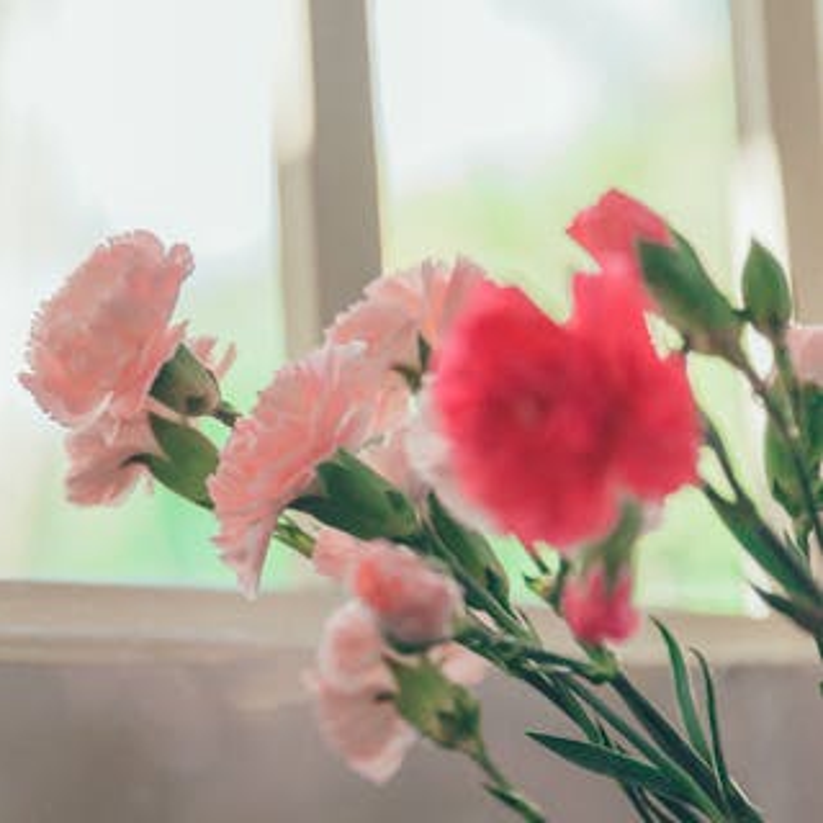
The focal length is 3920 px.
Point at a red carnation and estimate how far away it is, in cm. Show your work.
Pixel: (561, 410)
Edge pixels: (453, 330), (675, 489)
Apparent size = sqrt((675 - 453)^2 + (489 - 330)^2) = 273 px
Physical size ≈ 4.8 cm
Depth = focal length * physical size / apparent size = 3920 * 4.8 / 273 = 68.9 cm
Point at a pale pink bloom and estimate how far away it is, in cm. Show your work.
Pixel: (291, 448)
Edge pixels: (222, 559), (361, 345)
Apparent size = sqrt((361 - 222)^2 + (559 - 345)^2) = 255 px
Physical size ≈ 5.0 cm
Depth = focal length * physical size / apparent size = 3920 * 5.0 / 255 = 76.9 cm
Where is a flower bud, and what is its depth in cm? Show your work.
Pixel: (690, 297)
Edge pixels: (649, 243), (731, 353)
Apparent size = sqrt((731 - 649)^2 + (353 - 243)^2) = 137 px
Physical size ≈ 2.6 cm
Depth = focal length * physical size / apparent size = 3920 * 2.6 / 137 = 74.4 cm
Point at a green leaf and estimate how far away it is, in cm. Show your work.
Pixel: (613, 765)
Edge pixels: (528, 734), (690, 798)
Apparent size = sqrt((690 - 528)^2 + (798 - 734)^2) = 174 px
Physical size ≈ 3.6 cm
Depth = focal length * physical size / apparent size = 3920 * 3.6 / 174 = 81.1 cm
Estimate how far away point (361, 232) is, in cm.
106.8
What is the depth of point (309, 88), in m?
1.071
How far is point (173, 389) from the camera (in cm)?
81.3
